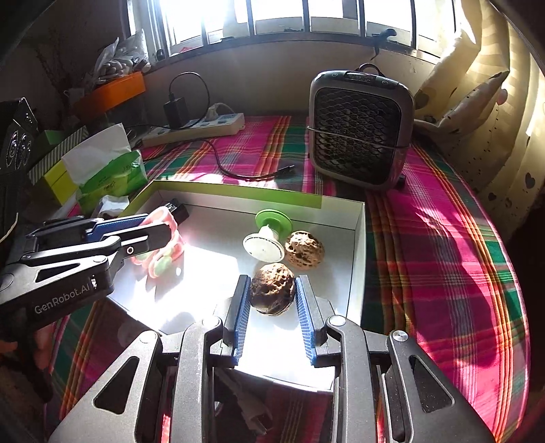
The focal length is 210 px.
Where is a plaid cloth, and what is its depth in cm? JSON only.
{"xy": [441, 280], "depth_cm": 14.2}
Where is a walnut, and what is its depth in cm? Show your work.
Location: (273, 283)
Endpoints: (272, 263), (272, 315)
Size in the image = 315 − 263 = 52 px
Actual size ≈ 2.9 cm
Depth = focal length × actual size ÷ size in the image = 210 × 2.9 ÷ 52 = 11.7 cm
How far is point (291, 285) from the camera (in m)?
0.113
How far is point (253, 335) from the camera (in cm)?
13.6
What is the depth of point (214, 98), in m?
0.494
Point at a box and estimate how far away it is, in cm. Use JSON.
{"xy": [203, 277], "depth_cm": 17.1}
